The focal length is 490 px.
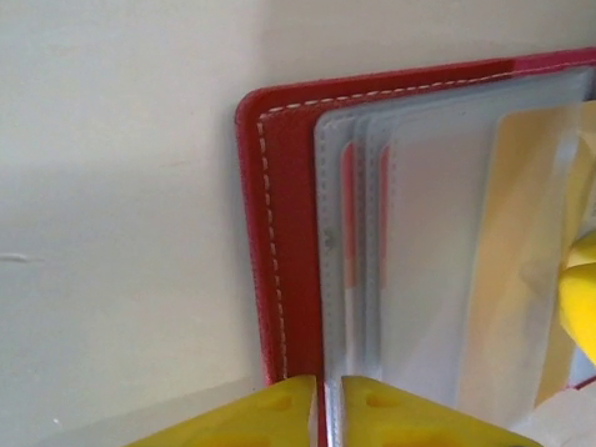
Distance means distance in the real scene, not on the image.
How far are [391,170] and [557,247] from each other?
62mm

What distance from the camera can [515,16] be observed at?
9.6cm

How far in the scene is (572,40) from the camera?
0.347ft

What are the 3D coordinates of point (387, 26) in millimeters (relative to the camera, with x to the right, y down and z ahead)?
(16, -34, 85)

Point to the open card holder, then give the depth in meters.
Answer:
[260, 231], 0.084 meters

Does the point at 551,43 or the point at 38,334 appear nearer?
the point at 38,334

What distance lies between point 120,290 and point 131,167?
0.067ft

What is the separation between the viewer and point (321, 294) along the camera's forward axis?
0.092m

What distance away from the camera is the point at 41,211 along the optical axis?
71mm

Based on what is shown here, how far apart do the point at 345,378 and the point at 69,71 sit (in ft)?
0.215

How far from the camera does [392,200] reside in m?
0.092

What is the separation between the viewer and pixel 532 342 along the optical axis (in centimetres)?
13.3

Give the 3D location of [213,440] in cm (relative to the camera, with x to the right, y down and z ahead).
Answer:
(-1.2, 3.1, 7.1)

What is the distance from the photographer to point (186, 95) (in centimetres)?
7.4

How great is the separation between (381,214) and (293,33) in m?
0.036

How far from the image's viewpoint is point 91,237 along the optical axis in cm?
7.5

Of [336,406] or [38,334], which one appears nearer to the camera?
[38,334]
